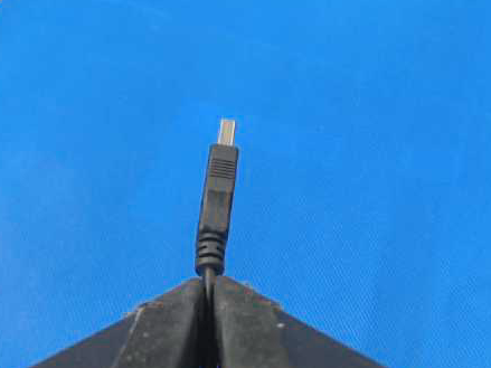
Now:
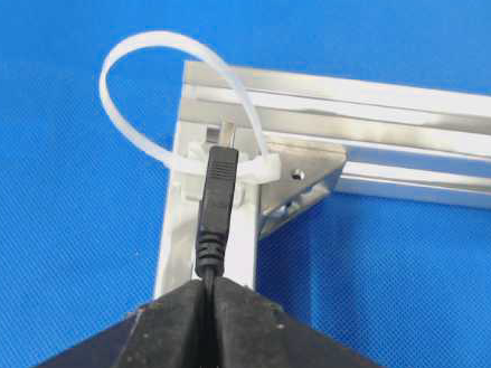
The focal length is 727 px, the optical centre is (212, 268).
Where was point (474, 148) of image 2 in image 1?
out of view
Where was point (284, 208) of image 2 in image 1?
out of view
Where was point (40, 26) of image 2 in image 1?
[452, 73]
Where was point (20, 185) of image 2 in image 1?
[442, 206]
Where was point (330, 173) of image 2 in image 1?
out of view
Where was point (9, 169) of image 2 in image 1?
[432, 192]
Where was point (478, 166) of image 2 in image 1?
out of view
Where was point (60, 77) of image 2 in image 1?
[472, 120]
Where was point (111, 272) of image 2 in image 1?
out of view
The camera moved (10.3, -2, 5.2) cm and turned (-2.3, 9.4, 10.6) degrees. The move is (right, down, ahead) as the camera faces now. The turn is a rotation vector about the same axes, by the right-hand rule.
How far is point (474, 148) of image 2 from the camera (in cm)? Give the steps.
Same point in image 1: out of view, so can't triangulate
Estimated depth ≈ 23.7 cm
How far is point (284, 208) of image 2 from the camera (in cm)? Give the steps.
Same point in image 1: out of view, so can't triangulate
Estimated depth ≈ 23.3 cm
